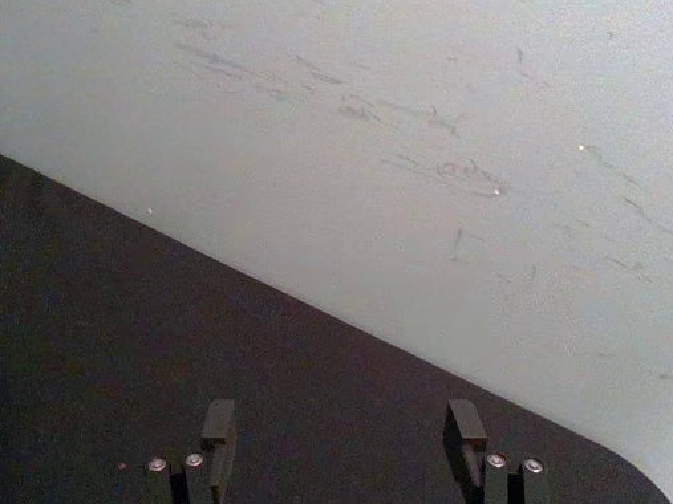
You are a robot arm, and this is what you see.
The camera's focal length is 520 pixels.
<question>Distance of the surface at (457,281) from the lens?
A) 1601 mm
B) 420 mm
C) 820 mm
D) 215 mm</question>
<answer>B) 420 mm</answer>
<question>does the camera sit more than 560 mm from the surface at (438,240)
A) No
B) Yes</question>
<answer>A) No</answer>
<question>How far into the scene is the surface at (268,251), counting from the camera?
A) 224 mm
B) 912 mm
C) 111 mm
D) 452 mm</question>
<answer>D) 452 mm</answer>
<question>Can you tell if the surface at (263,210) is more than 270 mm away from the camera?
A) No
B) Yes</question>
<answer>B) Yes</answer>
<question>How far from the camera would you say the surface at (538,116) is?
A) 1722 mm
B) 3747 mm
C) 791 mm
D) 363 mm</question>
<answer>D) 363 mm</answer>
<question>How far is the surface at (263,210) away from the surface at (438,240)?
A) 299 mm
B) 146 mm</question>
<answer>B) 146 mm</answer>
<question>distance from camera to the surface at (402,192)?
A) 207 mm
B) 1550 mm
C) 406 mm
D) 793 mm</question>
<answer>C) 406 mm</answer>
<question>What's the camera depth reading for the surface at (118,126)?
A) 444 mm
B) 246 mm
C) 799 mm
D) 137 mm</question>
<answer>A) 444 mm</answer>
